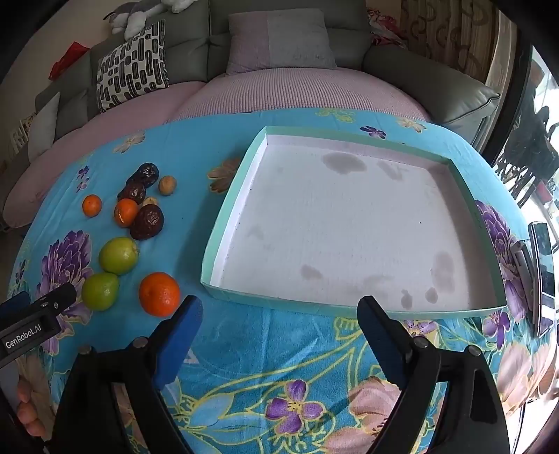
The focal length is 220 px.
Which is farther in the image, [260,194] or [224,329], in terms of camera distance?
[260,194]

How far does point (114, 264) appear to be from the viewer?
0.17 meters

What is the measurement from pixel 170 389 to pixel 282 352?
10.0 cm

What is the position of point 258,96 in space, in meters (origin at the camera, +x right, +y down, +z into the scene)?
(-0.049, -0.350, 0.435)

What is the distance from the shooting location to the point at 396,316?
153 mm

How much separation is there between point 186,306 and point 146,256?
0.474 feet

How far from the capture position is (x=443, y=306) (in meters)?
0.15

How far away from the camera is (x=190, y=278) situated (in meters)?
0.18

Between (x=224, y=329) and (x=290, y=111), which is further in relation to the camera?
(x=290, y=111)

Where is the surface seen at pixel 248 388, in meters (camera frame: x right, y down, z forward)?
(-0.022, 0.111, 0.131)

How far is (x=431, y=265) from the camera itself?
0.582 feet

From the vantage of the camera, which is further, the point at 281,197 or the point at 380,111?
the point at 380,111

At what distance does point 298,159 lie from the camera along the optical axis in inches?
10.69

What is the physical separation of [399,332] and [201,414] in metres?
0.15

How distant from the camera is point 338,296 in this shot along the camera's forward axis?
0.557 feet

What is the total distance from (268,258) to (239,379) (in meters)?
0.11

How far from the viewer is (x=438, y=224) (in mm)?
204
